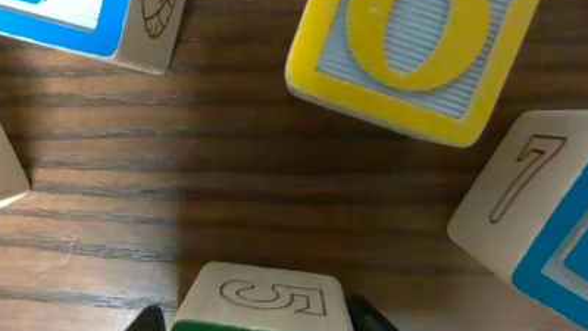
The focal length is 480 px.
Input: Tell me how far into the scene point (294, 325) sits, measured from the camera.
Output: about 7.6 centimeters
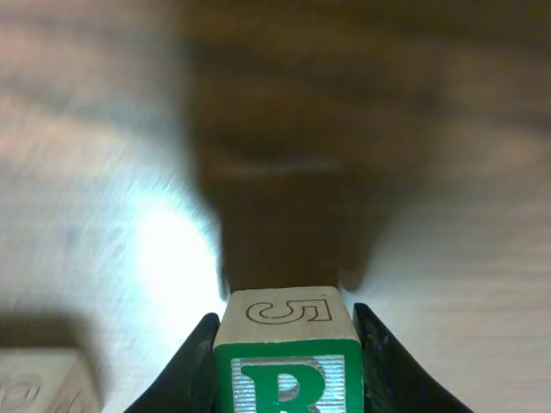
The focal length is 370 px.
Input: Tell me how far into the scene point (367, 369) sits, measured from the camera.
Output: about 7.3 centimeters
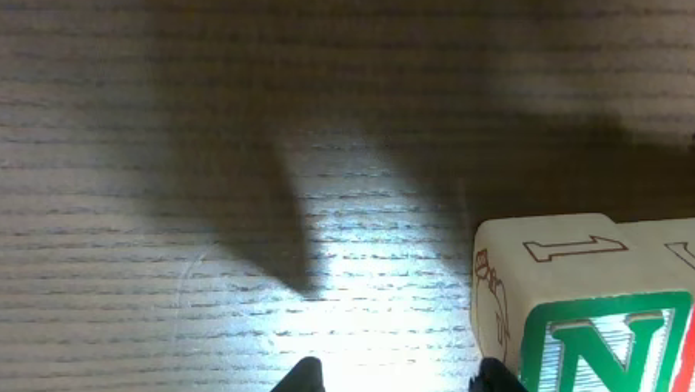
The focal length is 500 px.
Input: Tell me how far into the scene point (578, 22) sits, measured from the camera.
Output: about 8.9 centimeters
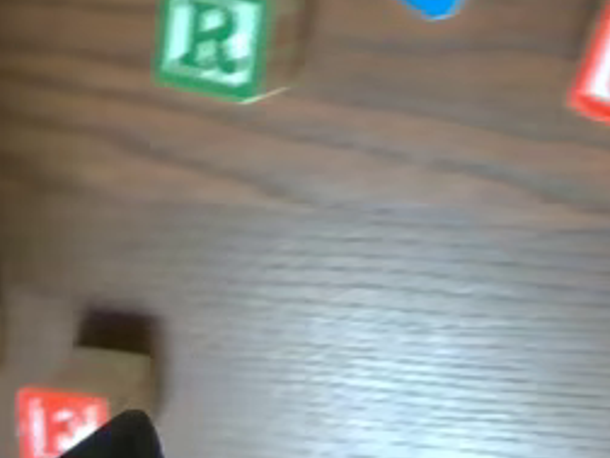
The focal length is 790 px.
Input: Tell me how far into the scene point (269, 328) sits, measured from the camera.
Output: about 27.5 centimeters
